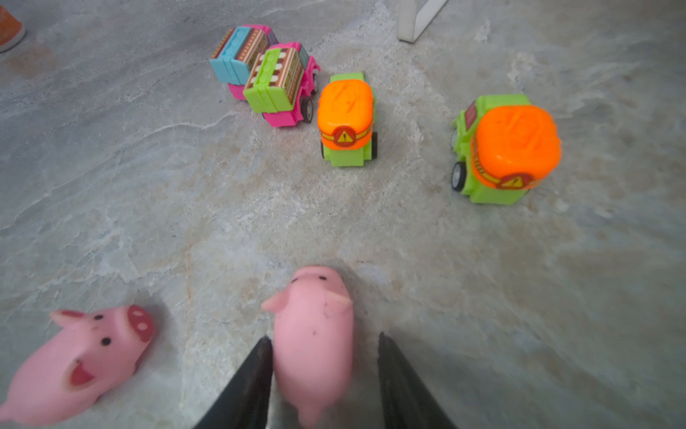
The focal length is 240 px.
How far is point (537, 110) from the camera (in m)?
0.091
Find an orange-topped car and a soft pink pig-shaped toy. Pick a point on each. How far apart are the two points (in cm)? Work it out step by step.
Orange-topped car: at (346, 115), depth ≈ 10.4 cm
Soft pink pig-shaped toy: at (313, 306), depth ≈ 8.5 cm
Offset across the image ≈ 7.2 cm
Depth offset = 10.4 - 8.5 = 1.9 cm
Straight-line distance = √(offset across the image² + depth offset²) = √(7.2² + 1.9²) = 7.4 cm
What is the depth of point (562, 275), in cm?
10.0
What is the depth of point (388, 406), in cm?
8.1
